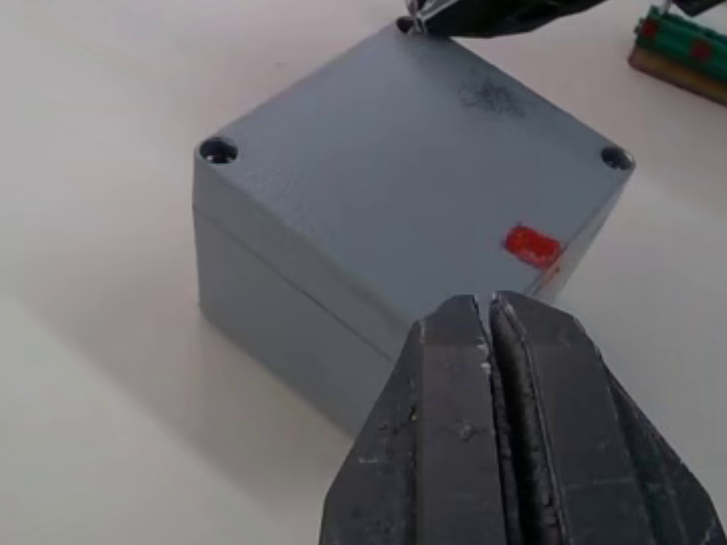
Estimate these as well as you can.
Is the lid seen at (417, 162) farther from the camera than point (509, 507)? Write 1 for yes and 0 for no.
1

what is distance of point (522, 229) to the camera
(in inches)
7 inches.

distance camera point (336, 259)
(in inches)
6 inches.

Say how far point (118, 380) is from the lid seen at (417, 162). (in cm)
9 centimetres.

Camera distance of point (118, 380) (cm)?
19 centimetres.

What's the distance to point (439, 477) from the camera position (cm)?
6 centimetres.

